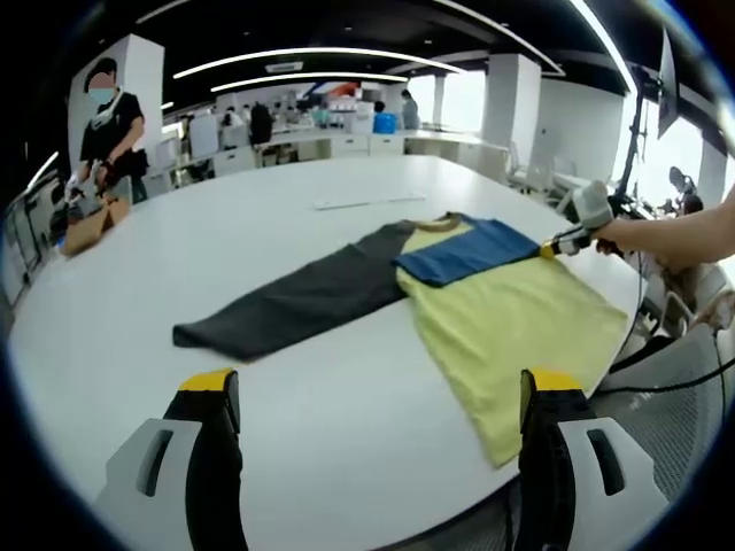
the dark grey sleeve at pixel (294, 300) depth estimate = 28 centimeters
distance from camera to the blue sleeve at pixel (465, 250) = 38 centimeters
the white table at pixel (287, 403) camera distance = 19 centimeters
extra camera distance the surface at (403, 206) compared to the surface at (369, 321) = 29 centimeters
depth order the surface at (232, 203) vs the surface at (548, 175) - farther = the surface at (548, 175)
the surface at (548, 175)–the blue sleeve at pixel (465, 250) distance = 384 centimeters
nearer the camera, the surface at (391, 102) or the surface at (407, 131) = the surface at (407, 131)
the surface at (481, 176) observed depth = 91 centimeters
